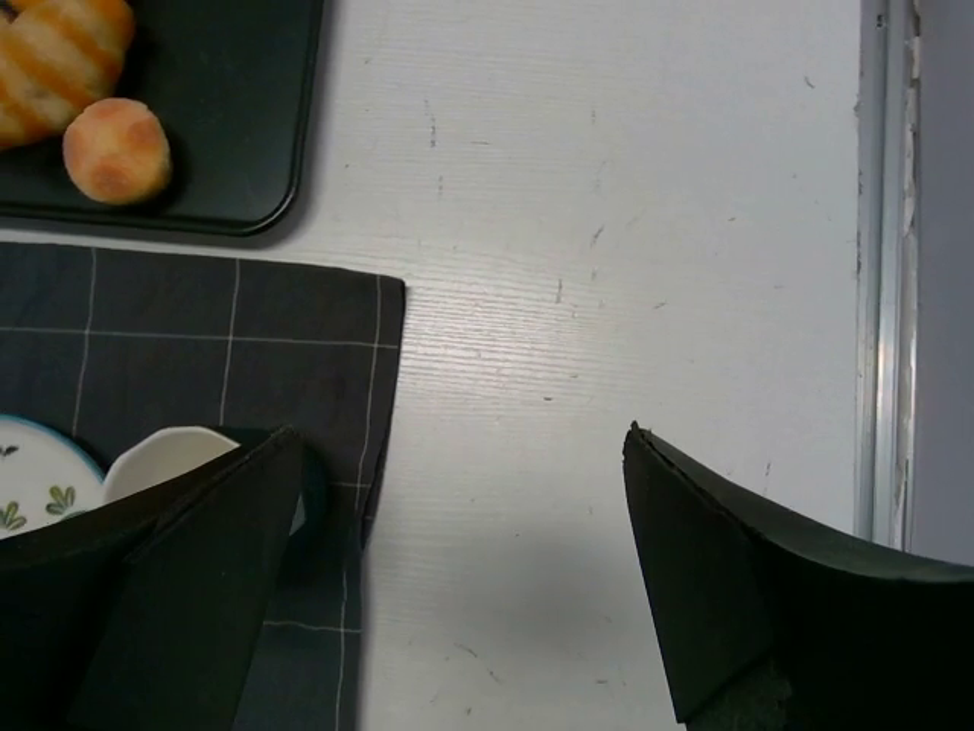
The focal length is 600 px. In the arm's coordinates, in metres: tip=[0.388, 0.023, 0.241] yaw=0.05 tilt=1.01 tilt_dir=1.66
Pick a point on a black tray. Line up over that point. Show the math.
Black tray: pixel (221, 67)
Where the gripper would land: (497, 445)
Gap right in the picture ≈ -0.189 m
Gap up in the picture ≈ 0.252 m
Picture right, in the arm's axes = (cos(yaw), sin(yaw)) = (cos(0.05), sin(0.05)) = (0.999, 0.050)
Picture up, in the arm's axes = (-sin(yaw), cos(yaw)) = (-0.050, 0.999)
Move = gap right · picture right + gap up · picture up = -0.189 · (0.999, 0.050) + 0.252 · (-0.050, 0.999) = (-0.201, 0.242) m
Target = tip + move = (0.388, 0.023) + (-0.201, 0.242) = (0.187, 0.265) m
Length of the move = √((-0.201)² + 0.242²) = 0.315 m
Lined up before the move (within 0.02 m)? 0.315 ≥ 0.02, so no
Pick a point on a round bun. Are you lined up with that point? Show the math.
Round bun: pixel (116, 145)
Where the gripper would land: (497, 445)
Gap right in the picture ≈ -0.233 m
Gap up in the picture ≈ 0.180 m
Picture right, in the arm's axes = (cos(yaw), sin(yaw)) = (cos(0.05), sin(0.05)) = (0.999, 0.050)
Picture up, in the arm's axes = (-sin(yaw), cos(yaw)) = (-0.050, 0.999)
Move = gap right · picture right + gap up · picture up = -0.233 · (0.999, 0.050) + 0.180 · (-0.050, 0.999) = (-0.242, 0.168) m
Target = tip + move = (0.388, 0.023) + (-0.242, 0.168) = (0.146, 0.191) m
Length of the move = √((-0.242)² + 0.168²) = 0.295 m
Lined up (within 0.02 m)? 0.295 ≥ 0.02, so no
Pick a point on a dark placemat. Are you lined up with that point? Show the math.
Dark placemat: pixel (127, 343)
Where the gripper would land: (497, 445)
Gap right in the picture ≈ -0.242 m
Gap up in the picture ≈ 0.063 m
Picture right, in the arm's axes = (cos(yaw), sin(yaw)) = (cos(0.05), sin(0.05)) = (0.999, 0.050)
Picture up, in the arm's axes = (-sin(yaw), cos(yaw)) = (-0.050, 0.999)
Move = gap right · picture right + gap up · picture up = -0.242 · (0.999, 0.050) + 0.063 · (-0.050, 0.999) = (-0.245, 0.051) m
Target = tip + move = (0.388, 0.023) + (-0.245, 0.051) = (0.143, 0.074) m
Length of the move = √((-0.245)² + 0.051²) = 0.250 m
Lined up (within 0.02 m)? 0.250 ≥ 0.02, so no
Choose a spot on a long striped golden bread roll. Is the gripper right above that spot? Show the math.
Long striped golden bread roll: pixel (63, 49)
Where the gripper would land: (497, 445)
Gap right in the picture ≈ -0.265 m
Gap up in the picture ≈ 0.237 m
Picture right, in the arm's axes = (cos(yaw), sin(yaw)) = (cos(0.05), sin(0.05)) = (0.999, 0.050)
Picture up, in the arm's axes = (-sin(yaw), cos(yaw)) = (-0.050, 0.999)
Move = gap right · picture right + gap up · picture up = -0.265 · (0.999, 0.050) + 0.237 · (-0.050, 0.999) = (-0.277, 0.224) m
Target = tip + move = (0.388, 0.023) + (-0.277, 0.224) = (0.111, 0.247) m
Length of the move = √((-0.277)² + 0.224²) = 0.356 m
Lined up (within 0.02 m)? 0.356 ≥ 0.02, so no
